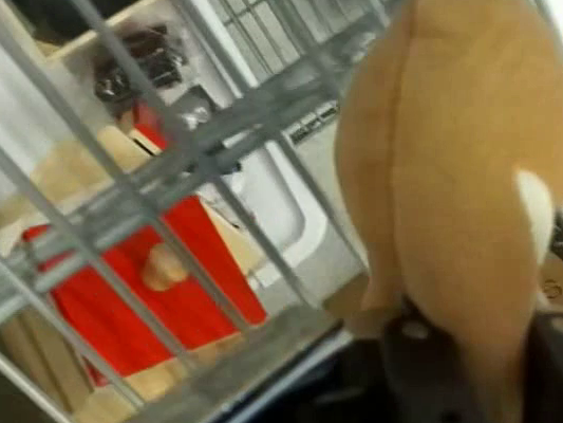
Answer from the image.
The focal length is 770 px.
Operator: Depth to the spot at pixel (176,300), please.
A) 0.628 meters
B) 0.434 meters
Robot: B
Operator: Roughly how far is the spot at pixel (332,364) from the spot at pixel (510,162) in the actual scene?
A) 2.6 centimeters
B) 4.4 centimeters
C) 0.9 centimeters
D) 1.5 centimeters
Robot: B
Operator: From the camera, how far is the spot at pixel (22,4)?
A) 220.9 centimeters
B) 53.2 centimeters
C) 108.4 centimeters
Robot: B
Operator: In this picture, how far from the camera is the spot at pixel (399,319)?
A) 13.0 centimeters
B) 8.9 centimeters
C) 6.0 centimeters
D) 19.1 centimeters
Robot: A
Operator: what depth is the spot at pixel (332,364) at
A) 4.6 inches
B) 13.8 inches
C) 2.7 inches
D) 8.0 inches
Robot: A
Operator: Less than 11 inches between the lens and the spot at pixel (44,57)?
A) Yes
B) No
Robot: B
